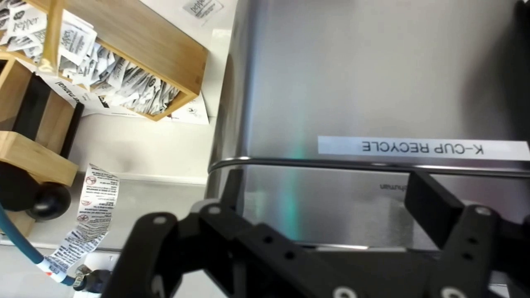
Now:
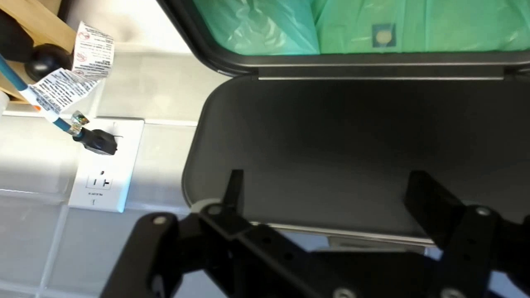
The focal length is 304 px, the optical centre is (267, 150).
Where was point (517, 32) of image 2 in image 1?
hidden
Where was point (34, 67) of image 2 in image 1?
[35, 207]
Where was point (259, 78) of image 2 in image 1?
hidden
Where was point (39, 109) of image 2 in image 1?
[50, 274]
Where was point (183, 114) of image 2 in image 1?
hidden
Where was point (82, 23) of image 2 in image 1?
[89, 166]
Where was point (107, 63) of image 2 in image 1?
[111, 204]
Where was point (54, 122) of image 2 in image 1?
[62, 281]
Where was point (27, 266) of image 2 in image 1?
out of view
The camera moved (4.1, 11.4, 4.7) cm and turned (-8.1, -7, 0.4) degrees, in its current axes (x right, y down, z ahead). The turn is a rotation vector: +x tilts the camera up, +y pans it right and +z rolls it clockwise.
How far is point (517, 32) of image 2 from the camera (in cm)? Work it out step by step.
Same point in image 1: hidden, so can't triangulate
Estimated depth ≈ 19.2 cm
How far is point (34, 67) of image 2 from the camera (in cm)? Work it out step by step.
Same point in image 1: (35, 207)
Lens distortion: small
With the camera's turn undone = (35, 207) rotated by (8.1, 7, -0.4) degrees = (92, 162)
Disparity in y = 162 − 67 = 95 px
Pixels from centre = 162 − 150 = 12 px
Depth = (focal length × move down − pixels from centre × move ahead) / disparity = (304 × 11.4 − 12 × 4.7) / 95 = (3465.6 − 56.4) / 95 = 3409.2 / 95 = 35.9 cm
